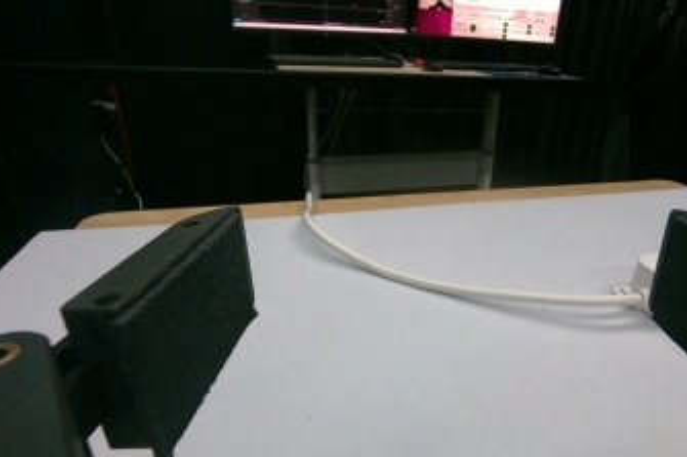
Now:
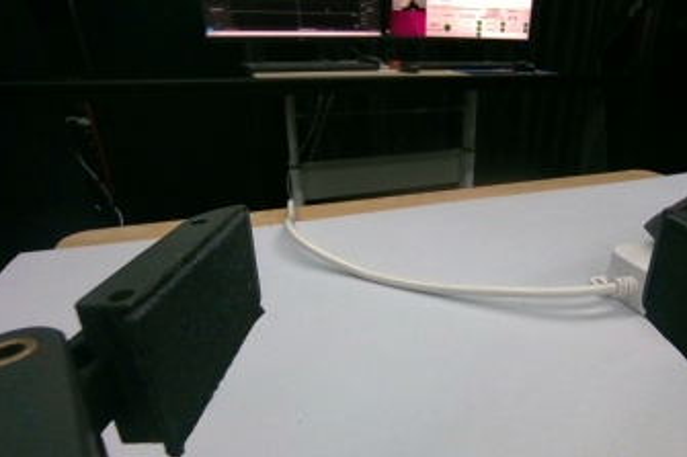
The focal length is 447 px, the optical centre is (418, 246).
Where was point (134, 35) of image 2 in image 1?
[163, 23]
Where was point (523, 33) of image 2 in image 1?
[550, 37]
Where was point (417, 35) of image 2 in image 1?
[442, 35]
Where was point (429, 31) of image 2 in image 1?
[455, 31]
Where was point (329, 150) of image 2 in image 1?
[348, 146]
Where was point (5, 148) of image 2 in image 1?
[33, 129]
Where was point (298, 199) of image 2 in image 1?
[315, 193]
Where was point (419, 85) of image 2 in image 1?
[441, 84]
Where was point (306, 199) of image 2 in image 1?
[323, 194]
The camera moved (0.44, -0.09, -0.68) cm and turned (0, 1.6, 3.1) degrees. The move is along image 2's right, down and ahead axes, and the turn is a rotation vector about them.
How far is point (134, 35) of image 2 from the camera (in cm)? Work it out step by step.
Same point in image 1: (163, 23)
Lens distortion: small
Without the rotation = (163, 23) rotated by (0, -1.6, -3.1) degrees = (134, 34)
Parallax in y = 34 - 35 = -1 px, too small to triangulate
Depth ≈ 171.5 cm
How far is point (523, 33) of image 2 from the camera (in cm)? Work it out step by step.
Same point in image 1: (550, 37)
Lens distortion: small
Without the rotation = (550, 37) rotated by (0, -1.6, -3.1) degrees = (525, 32)
Parallax in x = 525 - 523 = 2 px, too small to triangulate
Depth ≈ 181.9 cm
